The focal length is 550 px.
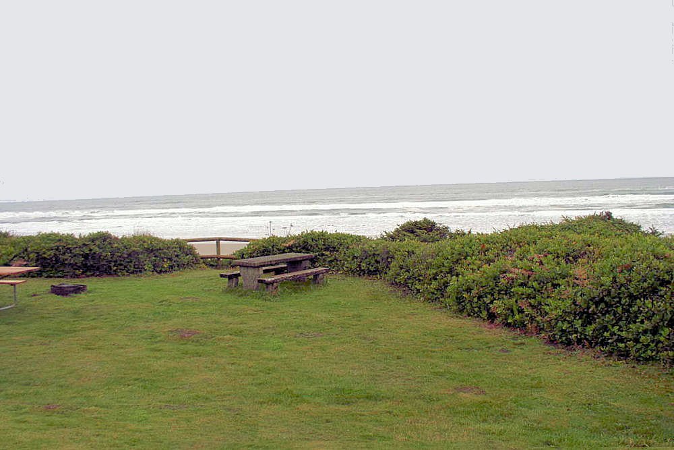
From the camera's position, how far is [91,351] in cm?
614

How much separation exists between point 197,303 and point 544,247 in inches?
214

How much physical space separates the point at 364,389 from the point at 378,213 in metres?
41.0

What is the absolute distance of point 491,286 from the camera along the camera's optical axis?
7.61m

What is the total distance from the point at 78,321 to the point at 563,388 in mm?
6337

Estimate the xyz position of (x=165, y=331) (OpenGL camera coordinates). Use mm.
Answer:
(-2222, -1380, -7074)

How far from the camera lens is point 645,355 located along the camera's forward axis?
17.9 ft

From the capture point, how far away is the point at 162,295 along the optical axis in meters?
9.64

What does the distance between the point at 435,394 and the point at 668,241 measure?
455 centimetres

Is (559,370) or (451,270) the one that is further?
(451,270)

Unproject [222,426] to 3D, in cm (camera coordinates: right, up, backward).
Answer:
(-84, -148, -400)

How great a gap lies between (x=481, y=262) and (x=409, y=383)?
144 inches

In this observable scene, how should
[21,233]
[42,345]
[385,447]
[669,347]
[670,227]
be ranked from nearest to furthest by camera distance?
[385,447], [669,347], [42,345], [670,227], [21,233]

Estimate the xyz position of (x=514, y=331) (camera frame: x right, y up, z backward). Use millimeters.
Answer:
(2244, -1345, -6898)

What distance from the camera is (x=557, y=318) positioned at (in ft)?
21.0

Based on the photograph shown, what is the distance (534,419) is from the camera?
4172 millimetres

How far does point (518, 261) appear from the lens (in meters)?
7.50

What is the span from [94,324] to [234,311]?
195 centimetres

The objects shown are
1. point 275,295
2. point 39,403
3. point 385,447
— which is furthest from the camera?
point 275,295

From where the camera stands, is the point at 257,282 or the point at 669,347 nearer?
the point at 669,347

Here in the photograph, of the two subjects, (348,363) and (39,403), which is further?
(348,363)

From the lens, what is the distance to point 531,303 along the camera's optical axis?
6.91m

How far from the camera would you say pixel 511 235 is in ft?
29.6
